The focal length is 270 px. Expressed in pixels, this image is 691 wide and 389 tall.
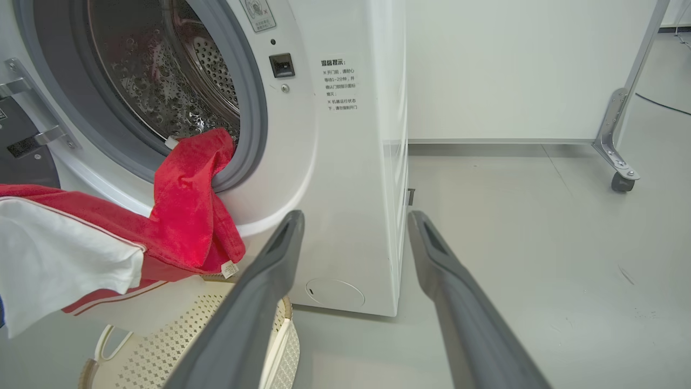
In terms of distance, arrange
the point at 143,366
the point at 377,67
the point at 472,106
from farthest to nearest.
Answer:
the point at 472,106 > the point at 143,366 > the point at 377,67

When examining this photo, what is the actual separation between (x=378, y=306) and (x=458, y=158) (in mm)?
758

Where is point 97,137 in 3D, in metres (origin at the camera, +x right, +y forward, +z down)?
(-0.374, 0.397, -0.117)

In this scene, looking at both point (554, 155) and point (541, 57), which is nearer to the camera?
point (541, 57)

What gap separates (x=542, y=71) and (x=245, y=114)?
0.878 meters

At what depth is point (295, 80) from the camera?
10.86 inches

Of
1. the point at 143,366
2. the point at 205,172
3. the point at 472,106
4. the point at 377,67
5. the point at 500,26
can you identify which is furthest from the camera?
the point at 472,106

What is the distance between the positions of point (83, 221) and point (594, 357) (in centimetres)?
74.2

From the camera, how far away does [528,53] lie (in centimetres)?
73.0

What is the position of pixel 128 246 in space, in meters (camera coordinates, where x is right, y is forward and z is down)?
(-0.218, 0.268, 0.033)

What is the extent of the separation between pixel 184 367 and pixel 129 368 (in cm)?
56.2

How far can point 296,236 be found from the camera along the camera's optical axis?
0.100 metres

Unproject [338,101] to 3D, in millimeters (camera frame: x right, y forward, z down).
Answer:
(-3, 261, -111)

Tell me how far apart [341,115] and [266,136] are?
0.112 metres

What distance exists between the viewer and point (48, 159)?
15.23 inches

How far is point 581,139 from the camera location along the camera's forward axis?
2.732ft

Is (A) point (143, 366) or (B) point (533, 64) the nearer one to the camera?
(A) point (143, 366)

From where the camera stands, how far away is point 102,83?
40.5 cm

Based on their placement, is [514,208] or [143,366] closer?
[143,366]

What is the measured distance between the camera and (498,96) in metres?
0.821

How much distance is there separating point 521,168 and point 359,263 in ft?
2.640

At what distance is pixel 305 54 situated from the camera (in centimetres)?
24.3

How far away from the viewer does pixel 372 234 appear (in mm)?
374
